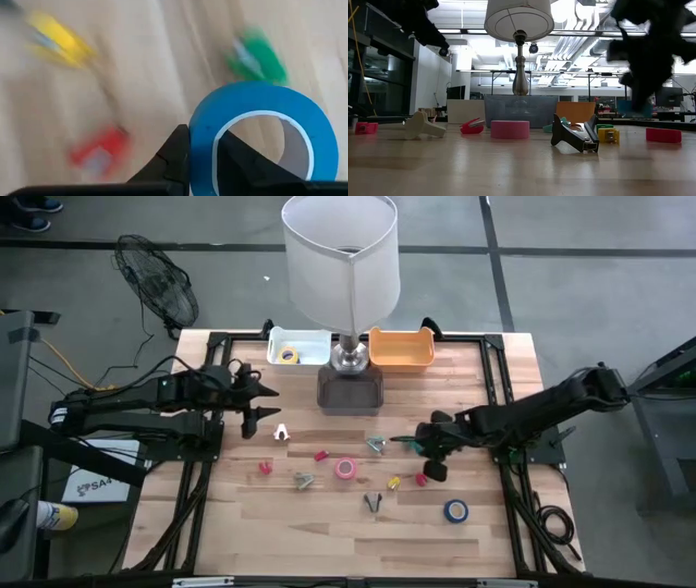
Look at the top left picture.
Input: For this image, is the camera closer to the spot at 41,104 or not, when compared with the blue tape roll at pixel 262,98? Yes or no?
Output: no
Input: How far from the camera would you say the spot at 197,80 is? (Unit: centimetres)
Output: Roughly 16.6 cm from the viewpoint.
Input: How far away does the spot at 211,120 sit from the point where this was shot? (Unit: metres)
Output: The camera is 0.089 m from the spot at 211,120.
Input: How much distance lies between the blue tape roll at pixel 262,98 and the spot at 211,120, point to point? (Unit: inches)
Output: Best guess: 0.9 in.
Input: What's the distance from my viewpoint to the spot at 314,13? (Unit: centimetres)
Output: Close to 15.5 cm.
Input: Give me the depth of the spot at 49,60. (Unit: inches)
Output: I'd say 7.3 in.
